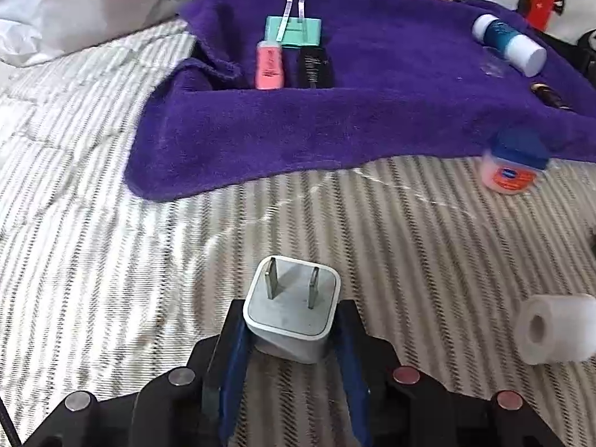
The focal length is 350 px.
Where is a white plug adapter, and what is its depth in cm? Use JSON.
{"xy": [291, 319], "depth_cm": 10.1}
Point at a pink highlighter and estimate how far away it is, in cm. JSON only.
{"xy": [269, 68], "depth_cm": 20.8}
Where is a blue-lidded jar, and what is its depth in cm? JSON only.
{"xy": [512, 164], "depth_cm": 15.2}
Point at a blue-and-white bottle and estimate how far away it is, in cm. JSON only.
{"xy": [508, 43], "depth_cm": 25.4}
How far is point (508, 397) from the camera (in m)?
0.07
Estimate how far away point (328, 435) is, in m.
0.10
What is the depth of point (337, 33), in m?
0.27
